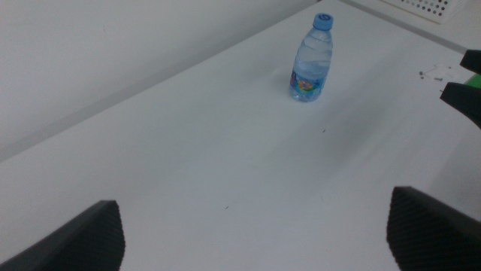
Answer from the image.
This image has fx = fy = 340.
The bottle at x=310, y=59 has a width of 61mm.
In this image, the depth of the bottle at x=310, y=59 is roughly 591mm.
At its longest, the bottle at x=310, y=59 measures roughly 168mm.
